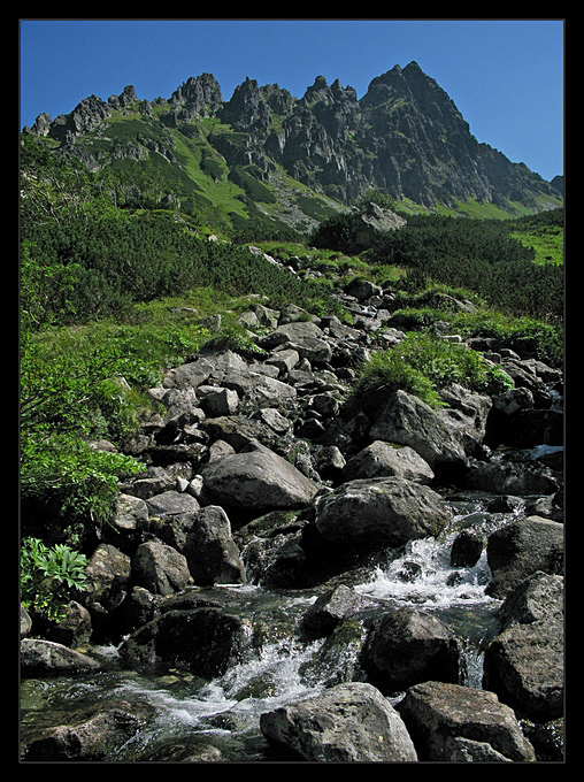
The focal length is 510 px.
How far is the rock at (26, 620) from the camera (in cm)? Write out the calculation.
Endpoints: (21, 604), (21, 639)
Real size ≈ 35.3 cm
Size in pixels = 639 - 604 = 35 px
Distance = focal length × real size / size in pixels = 510 × 35.3 / 35 = 514.4 cm
